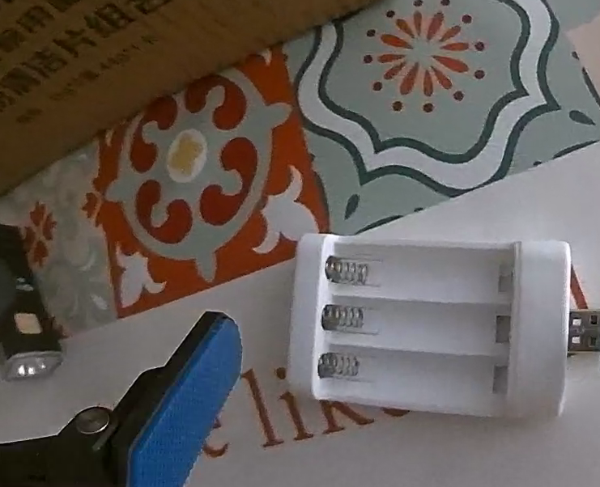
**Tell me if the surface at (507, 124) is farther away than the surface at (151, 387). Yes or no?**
Yes.

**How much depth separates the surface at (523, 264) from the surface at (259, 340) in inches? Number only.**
1.7

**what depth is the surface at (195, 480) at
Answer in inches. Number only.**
6.4

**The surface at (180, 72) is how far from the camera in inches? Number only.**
6.8

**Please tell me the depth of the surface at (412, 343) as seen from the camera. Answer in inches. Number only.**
5.2

